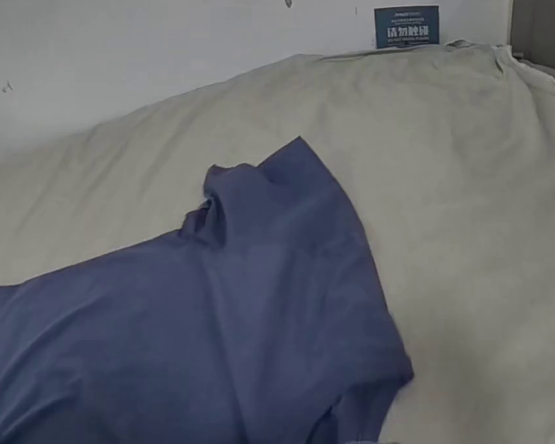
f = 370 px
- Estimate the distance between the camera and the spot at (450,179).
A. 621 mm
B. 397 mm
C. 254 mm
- B.
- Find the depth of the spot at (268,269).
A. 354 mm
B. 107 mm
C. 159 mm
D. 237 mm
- A.
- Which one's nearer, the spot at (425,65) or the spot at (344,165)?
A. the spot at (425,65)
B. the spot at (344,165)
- B.
